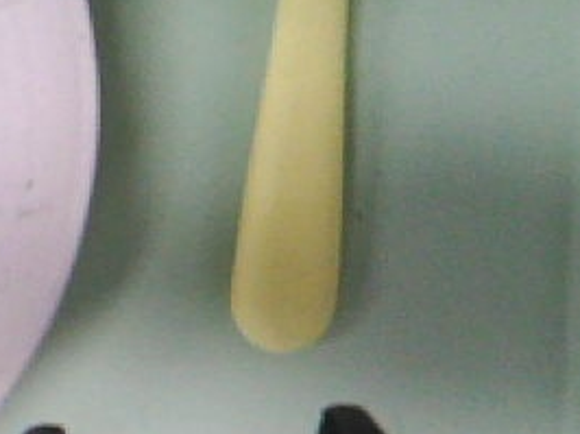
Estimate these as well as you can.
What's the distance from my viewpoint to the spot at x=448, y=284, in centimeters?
23.4
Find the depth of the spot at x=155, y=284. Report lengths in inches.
9.0
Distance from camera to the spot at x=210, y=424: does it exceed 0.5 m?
No
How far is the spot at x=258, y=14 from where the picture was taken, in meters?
0.231
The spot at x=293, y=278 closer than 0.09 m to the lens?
No
